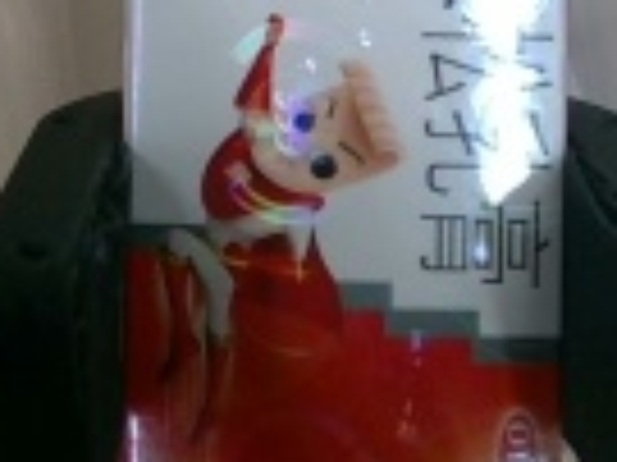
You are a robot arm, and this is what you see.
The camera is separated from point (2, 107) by 27.8 centimeters.
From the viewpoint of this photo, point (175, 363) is 9.1 centimeters away.
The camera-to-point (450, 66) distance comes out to 9.0 centimeters.
